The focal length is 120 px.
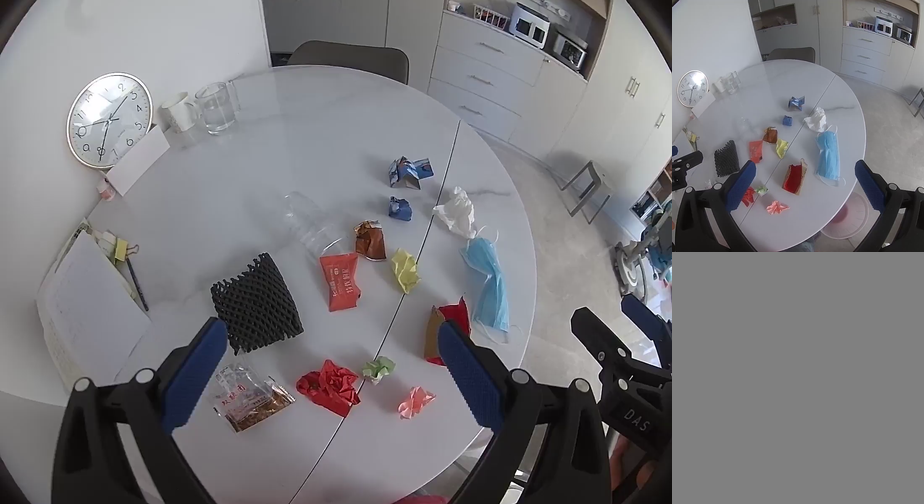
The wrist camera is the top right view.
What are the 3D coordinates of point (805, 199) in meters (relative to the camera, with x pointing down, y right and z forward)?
(0.202, 0.018, 0.287)

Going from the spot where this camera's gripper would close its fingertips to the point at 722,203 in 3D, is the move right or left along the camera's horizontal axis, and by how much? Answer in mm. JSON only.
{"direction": "left", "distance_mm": 58}

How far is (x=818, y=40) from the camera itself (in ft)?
5.34

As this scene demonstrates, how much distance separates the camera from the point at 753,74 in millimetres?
791

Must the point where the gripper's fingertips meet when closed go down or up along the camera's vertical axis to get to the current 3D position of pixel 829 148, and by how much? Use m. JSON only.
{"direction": "down", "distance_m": 0.025}

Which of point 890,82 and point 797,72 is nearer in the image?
point 797,72

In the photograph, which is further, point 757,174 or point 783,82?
point 783,82

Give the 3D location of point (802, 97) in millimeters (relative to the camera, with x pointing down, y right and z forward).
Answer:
(-117, 19, 479)

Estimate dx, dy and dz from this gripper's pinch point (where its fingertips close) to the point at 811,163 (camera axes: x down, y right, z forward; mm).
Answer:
(75, 31, 223)

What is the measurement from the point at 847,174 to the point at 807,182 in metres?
0.12

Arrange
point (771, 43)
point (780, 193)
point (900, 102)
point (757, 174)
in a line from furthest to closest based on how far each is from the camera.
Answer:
1. point (771, 43)
2. point (900, 102)
3. point (757, 174)
4. point (780, 193)

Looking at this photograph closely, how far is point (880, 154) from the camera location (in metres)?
1.02

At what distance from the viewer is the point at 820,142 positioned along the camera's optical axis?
1.217 feet

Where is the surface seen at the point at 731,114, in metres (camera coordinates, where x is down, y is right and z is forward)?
(-0.063, -0.348, 0.549)

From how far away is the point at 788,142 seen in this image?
0.41 meters

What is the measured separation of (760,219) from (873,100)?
6.132 feet

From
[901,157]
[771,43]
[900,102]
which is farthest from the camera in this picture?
[771,43]

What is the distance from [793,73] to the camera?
2.300 feet

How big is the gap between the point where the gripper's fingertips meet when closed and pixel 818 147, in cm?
24.1

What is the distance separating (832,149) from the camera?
0.33 meters

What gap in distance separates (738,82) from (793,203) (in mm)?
747

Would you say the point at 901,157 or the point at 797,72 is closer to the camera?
the point at 797,72

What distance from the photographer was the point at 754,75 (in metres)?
0.77

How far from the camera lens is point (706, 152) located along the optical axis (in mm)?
424

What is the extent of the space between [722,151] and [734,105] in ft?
0.96

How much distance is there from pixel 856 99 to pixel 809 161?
14.04 inches

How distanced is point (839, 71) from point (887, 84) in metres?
0.91
